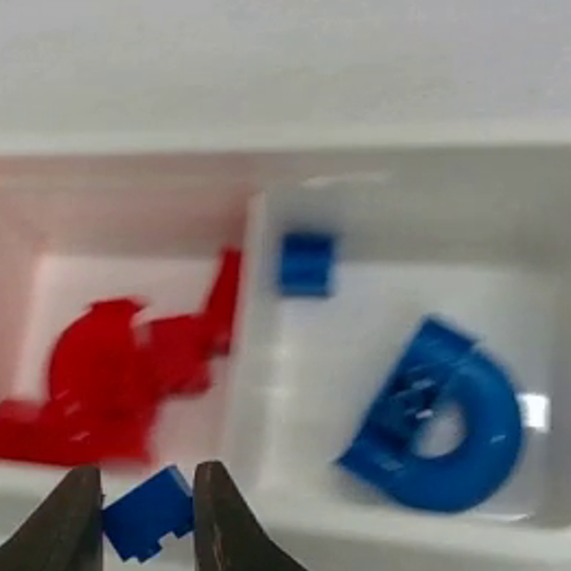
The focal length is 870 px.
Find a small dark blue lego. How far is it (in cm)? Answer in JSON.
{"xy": [305, 254], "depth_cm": 25.7}
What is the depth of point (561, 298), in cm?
23.9
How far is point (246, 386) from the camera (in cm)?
23.6
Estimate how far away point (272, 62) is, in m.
0.292
